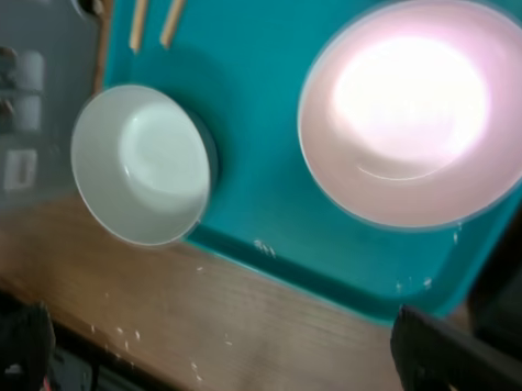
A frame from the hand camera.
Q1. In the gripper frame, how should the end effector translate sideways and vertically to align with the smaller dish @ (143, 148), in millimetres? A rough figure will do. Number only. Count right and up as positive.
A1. -68, -23

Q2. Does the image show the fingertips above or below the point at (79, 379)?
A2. above

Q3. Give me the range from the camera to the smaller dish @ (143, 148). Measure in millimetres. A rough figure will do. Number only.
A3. 309

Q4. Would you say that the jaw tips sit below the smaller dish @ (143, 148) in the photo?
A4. yes

